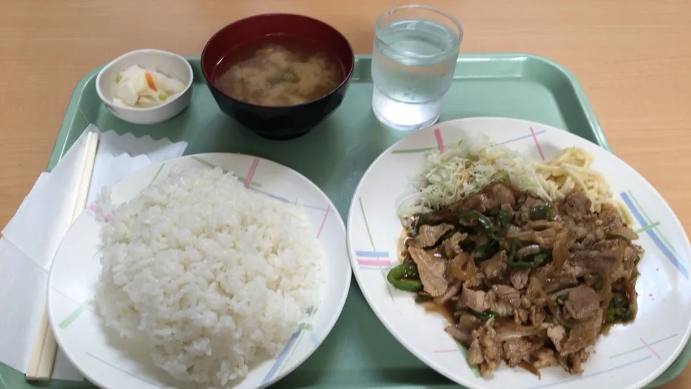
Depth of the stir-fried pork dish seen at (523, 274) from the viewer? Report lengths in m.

Roughly 0.413 meters.

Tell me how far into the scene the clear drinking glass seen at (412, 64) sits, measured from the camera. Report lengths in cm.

47.2 centimeters.

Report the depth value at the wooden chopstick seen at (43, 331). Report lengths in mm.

397 millimeters or so.

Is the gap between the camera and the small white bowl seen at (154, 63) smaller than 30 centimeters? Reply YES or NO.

NO.

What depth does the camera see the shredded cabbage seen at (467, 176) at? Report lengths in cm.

About 47.3 centimeters.

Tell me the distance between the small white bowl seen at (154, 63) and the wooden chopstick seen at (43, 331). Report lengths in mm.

~244 millimeters

